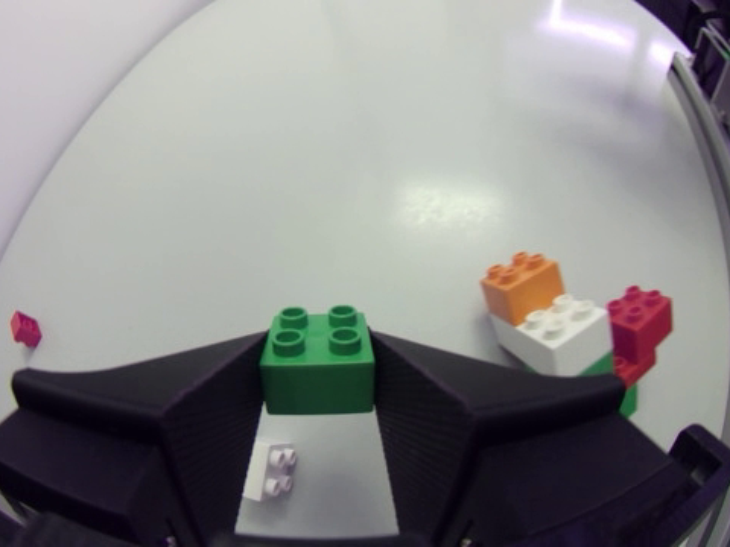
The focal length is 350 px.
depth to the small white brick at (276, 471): 15.2 centimeters.
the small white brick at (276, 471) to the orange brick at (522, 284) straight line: 14.8 centimeters.
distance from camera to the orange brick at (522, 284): 14.4 centimeters.
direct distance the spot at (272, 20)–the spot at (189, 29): 23.4 centimeters.
